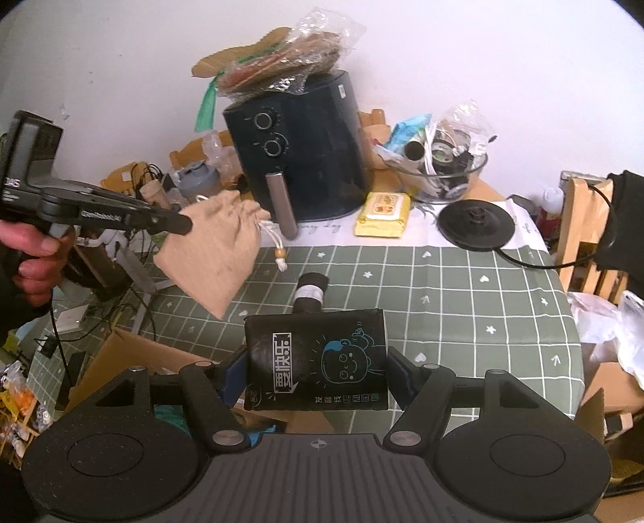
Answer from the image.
Question: Are the camera and the black air fryer at (x=298, y=148) separated by more than 120 centimeters? Return a boolean.
Answer: False

Question: Depth reading at the open cardboard box at (x=132, y=358)? No need to be exact.
Answer: 32 centimeters

Question: How far does the camera sit from the spot at (x=66, y=296)? No need to be exact.
Answer: 66 centimeters

Question: Which is at less depth: the spot at (x=304, y=377) or the pouch at (x=213, y=251)?
Answer: The spot at (x=304, y=377)

Question: Please tell me the depth of the green checked cloth at (x=442, y=297) as seen from the camera. No need to be exact.
Answer: 42 centimeters

Question: Depth-wise, the black tissue pack at (x=316, y=360) or the yellow wipes pack at (x=384, y=213): which comes first?
Answer: The black tissue pack

